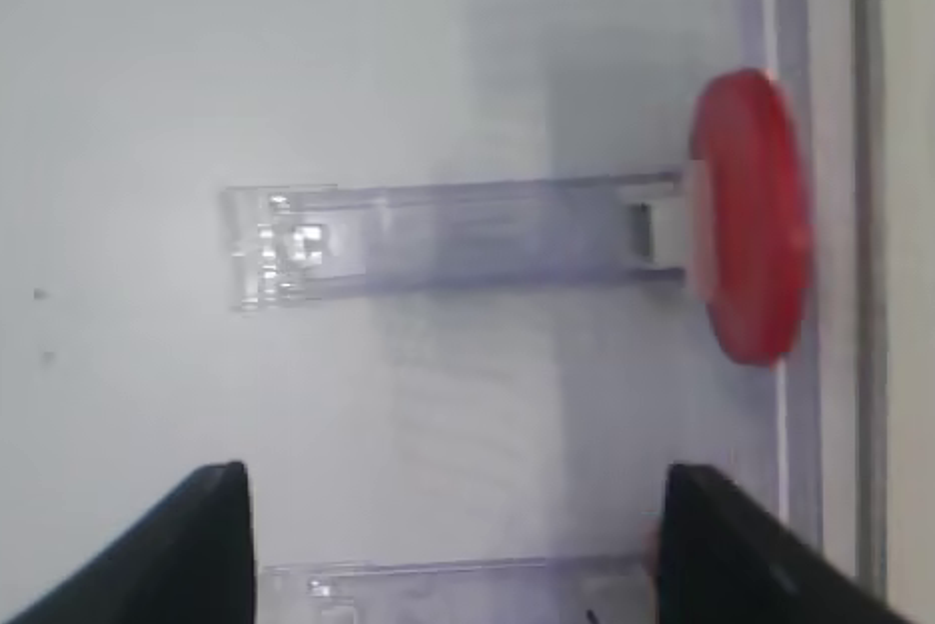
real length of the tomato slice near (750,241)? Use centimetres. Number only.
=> 7.9
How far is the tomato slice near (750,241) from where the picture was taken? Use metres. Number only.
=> 0.252
